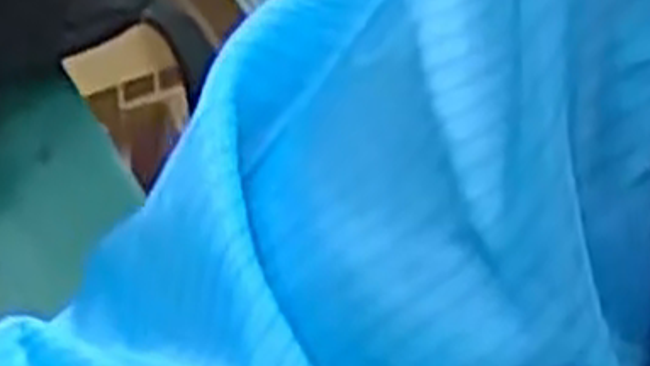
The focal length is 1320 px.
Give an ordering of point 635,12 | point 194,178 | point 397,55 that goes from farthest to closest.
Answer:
point 194,178 > point 397,55 > point 635,12

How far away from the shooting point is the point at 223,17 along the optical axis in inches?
47.54

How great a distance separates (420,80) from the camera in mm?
244

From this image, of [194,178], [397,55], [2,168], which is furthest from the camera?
[2,168]

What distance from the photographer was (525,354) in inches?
9.19

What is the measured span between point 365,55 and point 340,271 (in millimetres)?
43

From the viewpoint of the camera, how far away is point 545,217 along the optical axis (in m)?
0.23

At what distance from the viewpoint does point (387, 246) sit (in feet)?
0.82

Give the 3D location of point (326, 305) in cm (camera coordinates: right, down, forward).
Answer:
(0.0, 2.4, 26.0)

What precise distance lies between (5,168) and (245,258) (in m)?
0.20

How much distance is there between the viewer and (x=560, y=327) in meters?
0.23

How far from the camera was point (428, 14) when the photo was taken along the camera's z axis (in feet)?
0.82

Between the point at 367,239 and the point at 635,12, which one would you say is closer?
the point at 635,12

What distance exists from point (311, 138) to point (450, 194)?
0.04m

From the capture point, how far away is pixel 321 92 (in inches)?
10.75

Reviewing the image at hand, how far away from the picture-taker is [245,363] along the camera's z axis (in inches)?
10.12

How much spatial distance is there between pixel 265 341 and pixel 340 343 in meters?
0.01

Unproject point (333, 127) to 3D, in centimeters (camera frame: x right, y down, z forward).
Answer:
(0.2, -1.1, 26.4)

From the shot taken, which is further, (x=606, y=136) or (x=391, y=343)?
(x=391, y=343)

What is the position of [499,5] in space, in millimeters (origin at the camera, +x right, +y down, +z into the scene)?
(32, -33, 246)

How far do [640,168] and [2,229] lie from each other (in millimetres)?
261

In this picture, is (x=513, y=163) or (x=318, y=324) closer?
(x=513, y=163)

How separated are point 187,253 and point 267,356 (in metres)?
0.03
